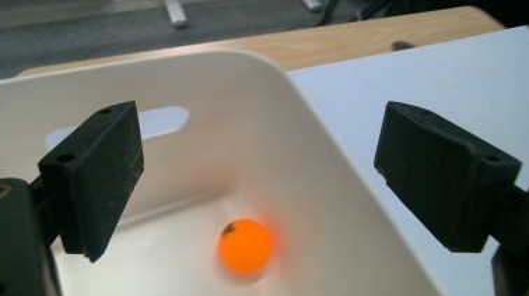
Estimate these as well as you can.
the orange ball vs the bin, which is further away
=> orange ball
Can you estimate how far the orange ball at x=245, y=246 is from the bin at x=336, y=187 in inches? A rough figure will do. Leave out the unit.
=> 4
